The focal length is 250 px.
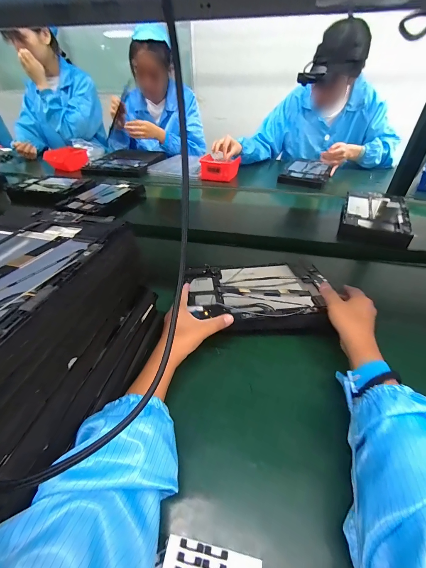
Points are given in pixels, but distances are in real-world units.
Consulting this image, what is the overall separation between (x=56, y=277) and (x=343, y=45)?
106.6cm

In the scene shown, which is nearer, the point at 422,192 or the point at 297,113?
the point at 422,192

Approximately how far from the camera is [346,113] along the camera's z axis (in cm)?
97.9

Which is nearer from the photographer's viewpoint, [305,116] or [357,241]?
[357,241]

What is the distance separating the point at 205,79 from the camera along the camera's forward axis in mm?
1766

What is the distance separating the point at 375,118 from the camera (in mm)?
953

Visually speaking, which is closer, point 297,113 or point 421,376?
point 421,376

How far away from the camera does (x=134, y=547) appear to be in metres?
0.18

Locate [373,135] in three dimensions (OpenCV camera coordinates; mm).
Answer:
(626, -577, 969)

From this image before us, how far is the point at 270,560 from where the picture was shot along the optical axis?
20.8 centimetres

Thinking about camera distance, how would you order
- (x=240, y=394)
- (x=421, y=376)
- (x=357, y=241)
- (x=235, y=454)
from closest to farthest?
1. (x=235, y=454)
2. (x=240, y=394)
3. (x=421, y=376)
4. (x=357, y=241)

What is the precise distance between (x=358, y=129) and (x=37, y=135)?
154.9 cm

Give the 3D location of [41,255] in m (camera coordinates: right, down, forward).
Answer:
(-0.145, -0.024, 0.210)

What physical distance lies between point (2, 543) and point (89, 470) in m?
0.06

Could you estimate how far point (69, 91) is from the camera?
120.4 centimetres

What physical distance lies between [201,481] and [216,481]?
0.049 ft

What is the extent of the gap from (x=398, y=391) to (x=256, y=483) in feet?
0.54

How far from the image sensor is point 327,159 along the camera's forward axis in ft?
2.96

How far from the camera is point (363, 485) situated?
0.692 feet

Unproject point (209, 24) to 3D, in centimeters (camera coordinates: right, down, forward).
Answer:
(-2.0, -162.9, 156.0)

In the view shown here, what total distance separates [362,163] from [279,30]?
1.29 meters

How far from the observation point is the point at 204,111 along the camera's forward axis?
1894mm

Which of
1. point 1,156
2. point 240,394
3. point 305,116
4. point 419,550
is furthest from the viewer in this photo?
point 1,156
